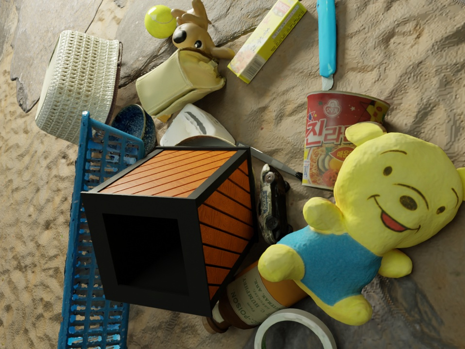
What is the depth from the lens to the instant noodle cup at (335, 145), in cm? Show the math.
Edges: (330, 90), (330, 190)
Real size across the line of sight ≈ 12.1 cm
Size in the image = 190 - 90 = 100 px
Focal length ≈ 440 px
Distance = focal length · real size / size in the image = 440 · 12.1 / 100 = 53.2 cm
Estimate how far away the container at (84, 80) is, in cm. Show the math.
Edges: (93, 35), (69, 142)
Real size across the line of sight ≈ 23.1 cm
Size in the image = √((93 - 69)² + (142 - 35)²) = 110 px
Distance = focal length · real size / size in the image = 440 · 23.1 / 110 = 92.4 cm
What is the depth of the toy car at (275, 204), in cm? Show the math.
Edges: (267, 163), (272, 244)
Real size across the line of sight ≈ 10.9 cm
Size in the image = √((272 - 267)² + (244 - 163)²) = 81 px
Distance = focal length · real size / size in the image = 440 · 10.9 / 81 = 59.2 cm
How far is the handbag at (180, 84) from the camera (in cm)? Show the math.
Edges: (141, 105), (215, 61)
Real size across the line of sight ≈ 14.8 cm
Size in the image = √((215 - 141)² + (105 - 61)²) = 86 px
Distance = focal length · real size / size in the image = 440 · 14.8 / 86 = 75.7 cm
